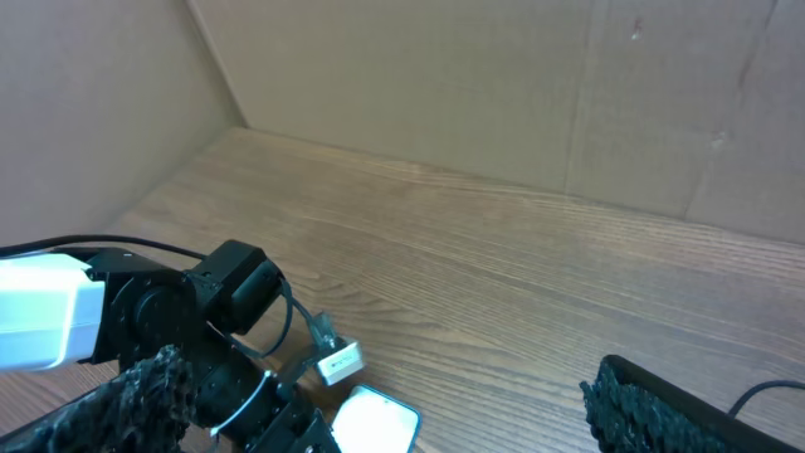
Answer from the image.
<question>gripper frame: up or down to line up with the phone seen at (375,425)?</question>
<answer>down</answer>
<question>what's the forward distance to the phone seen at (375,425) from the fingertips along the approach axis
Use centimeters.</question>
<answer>21.1 cm</answer>
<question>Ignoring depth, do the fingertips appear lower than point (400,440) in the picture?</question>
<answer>no</answer>
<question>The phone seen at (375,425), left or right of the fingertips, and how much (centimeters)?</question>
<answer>left: 2.5 cm</answer>
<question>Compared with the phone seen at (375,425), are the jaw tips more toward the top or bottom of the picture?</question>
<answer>top</answer>
